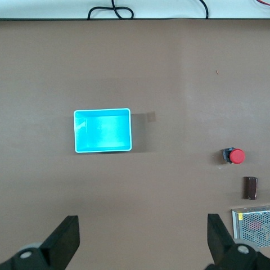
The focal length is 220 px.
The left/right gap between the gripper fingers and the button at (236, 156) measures 20.6cm right.
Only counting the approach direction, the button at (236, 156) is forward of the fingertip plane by 38.6cm.
